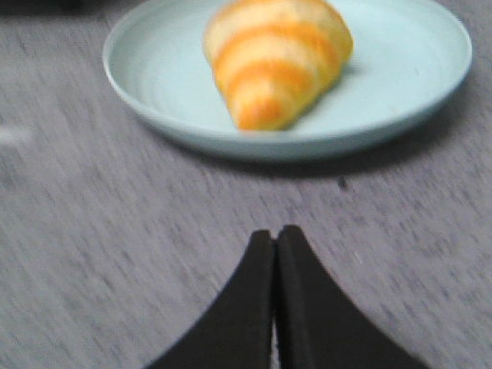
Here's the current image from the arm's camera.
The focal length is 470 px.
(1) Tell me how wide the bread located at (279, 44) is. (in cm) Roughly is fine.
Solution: 8 centimeters or so.
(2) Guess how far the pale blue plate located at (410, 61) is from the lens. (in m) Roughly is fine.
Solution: Around 0.29 meters.
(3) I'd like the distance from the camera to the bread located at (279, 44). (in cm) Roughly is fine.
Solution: About 24 centimeters from the camera.
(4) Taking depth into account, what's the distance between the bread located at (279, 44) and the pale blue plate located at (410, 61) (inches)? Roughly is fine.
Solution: roughly 4 inches
